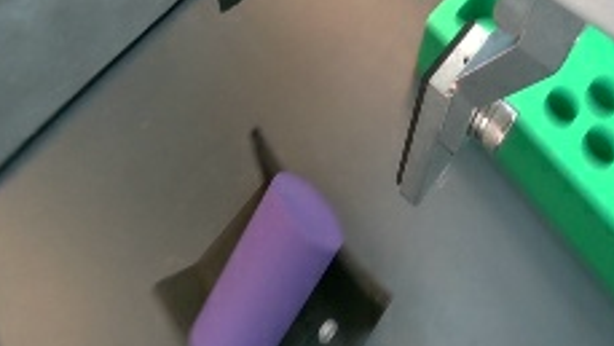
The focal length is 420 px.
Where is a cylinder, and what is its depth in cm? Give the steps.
Pixel: (293, 237)
Edges: (226, 267), (299, 308)
Apparent span = √((299 - 226)² + (308 - 267)²) = 84 px
Real span ≈ 4.7 cm
Distance from the camera = focal length · real span / apparent span = 420 · 4.7 / 84 = 23.5 cm
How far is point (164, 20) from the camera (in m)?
0.405
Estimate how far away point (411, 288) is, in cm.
31.3
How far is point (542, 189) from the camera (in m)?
0.311
